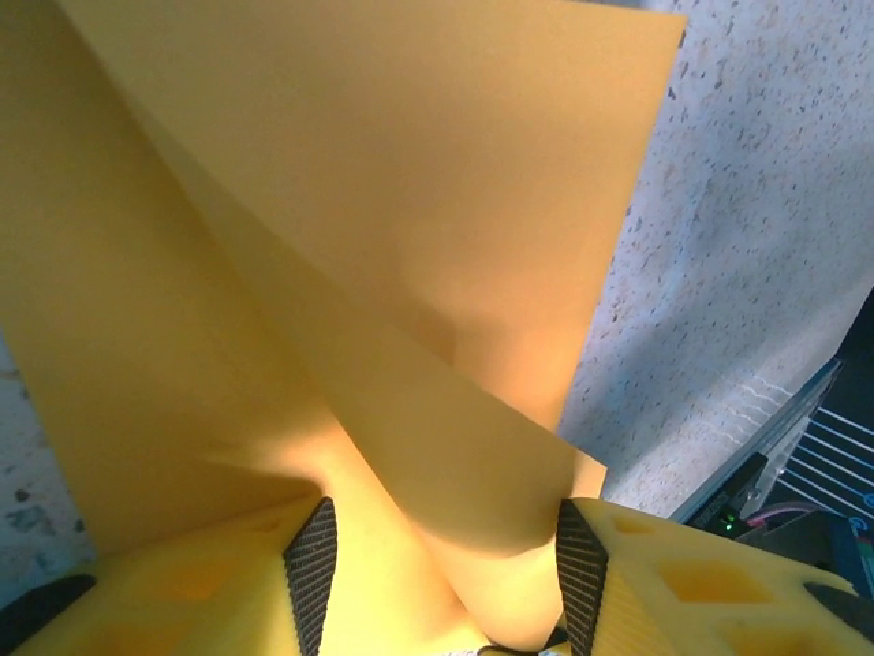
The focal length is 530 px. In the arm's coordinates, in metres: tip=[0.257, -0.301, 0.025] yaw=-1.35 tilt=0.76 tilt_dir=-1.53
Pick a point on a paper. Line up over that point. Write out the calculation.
Paper: pixel (407, 174)
Where the gripper would land: (427, 507)
Error right in the picture ≈ 0.006 m (measured in the arm's xy plane; from this camera angle, the point appears left of the landing spot)
Error up in the picture ≈ 0.057 m
Picture right, in the arm's axes = (cos(yaw), sin(yaw)) = (cos(-1.35), sin(-1.35)) = (0.219, -0.976)
Picture up, in the arm's axes = (-sin(yaw), cos(yaw)) = (0.976, 0.219)
Move = error right × picture right + error up × picture up = 0.006 × (0.219, -0.976) + 0.057 × (0.976, 0.219) = (0.057, 0.007) m
Target = tip + move = (0.257, -0.301) + (0.057, 0.007) = (0.314, -0.294) m
Length of the move = √(0.057² + 0.007²) = 0.057 m
Lined up before moving (within 0.02 m)? 0.057 ≥ 0.02, so no
